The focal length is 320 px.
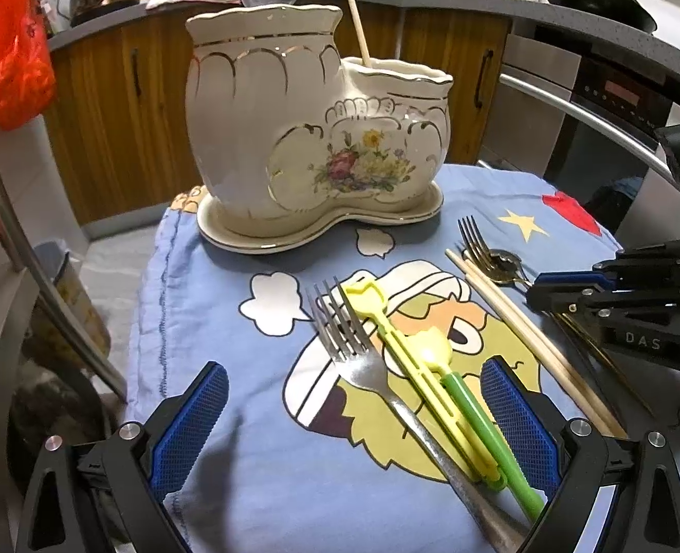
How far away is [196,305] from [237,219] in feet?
0.188

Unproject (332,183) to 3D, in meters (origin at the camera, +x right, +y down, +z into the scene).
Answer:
(-0.005, -0.056, 0.185)

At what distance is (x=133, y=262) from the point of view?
0.906 m

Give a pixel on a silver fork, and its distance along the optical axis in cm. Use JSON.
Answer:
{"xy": [354, 356], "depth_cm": 15.9}

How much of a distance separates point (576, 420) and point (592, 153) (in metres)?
0.553

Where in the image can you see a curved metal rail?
(6,222)

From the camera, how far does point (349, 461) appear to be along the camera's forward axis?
120 mm

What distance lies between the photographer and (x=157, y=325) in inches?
6.04

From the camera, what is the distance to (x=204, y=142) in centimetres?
14.4

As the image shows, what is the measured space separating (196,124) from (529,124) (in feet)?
2.052

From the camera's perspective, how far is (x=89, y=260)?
2.949ft

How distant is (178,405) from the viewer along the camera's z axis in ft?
0.268

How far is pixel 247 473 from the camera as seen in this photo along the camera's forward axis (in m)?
0.111

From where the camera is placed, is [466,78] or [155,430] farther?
[466,78]

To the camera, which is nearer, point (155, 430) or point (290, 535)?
point (155, 430)

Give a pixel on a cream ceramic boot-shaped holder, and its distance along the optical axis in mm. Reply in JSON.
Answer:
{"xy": [302, 140], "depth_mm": 146}

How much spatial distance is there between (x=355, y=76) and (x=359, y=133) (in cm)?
3.5

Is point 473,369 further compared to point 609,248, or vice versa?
point 609,248

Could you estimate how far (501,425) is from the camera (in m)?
0.090

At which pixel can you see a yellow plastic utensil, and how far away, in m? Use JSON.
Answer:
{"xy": [406, 346], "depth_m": 0.157}

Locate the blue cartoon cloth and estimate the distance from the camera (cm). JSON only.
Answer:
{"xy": [302, 510], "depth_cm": 10.2}

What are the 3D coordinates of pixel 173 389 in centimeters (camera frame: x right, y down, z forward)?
(-8.1, 5.4, 13.2)

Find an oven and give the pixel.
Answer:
[611, 88]
